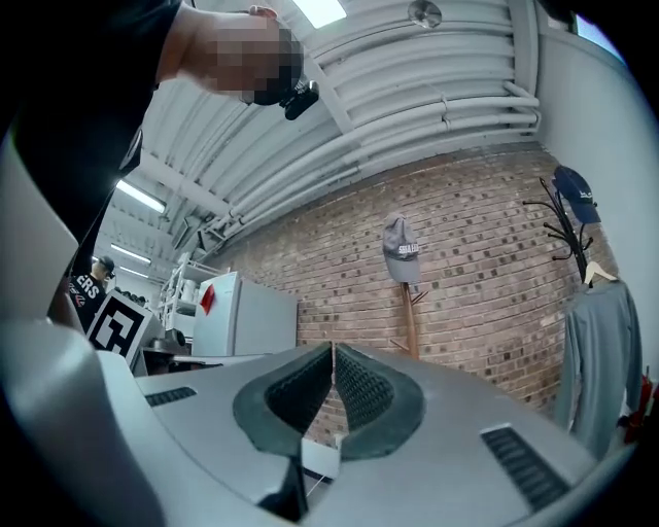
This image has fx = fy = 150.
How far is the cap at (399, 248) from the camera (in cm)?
53.6
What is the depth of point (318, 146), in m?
1.408
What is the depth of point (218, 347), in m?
0.625
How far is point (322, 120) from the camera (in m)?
1.153
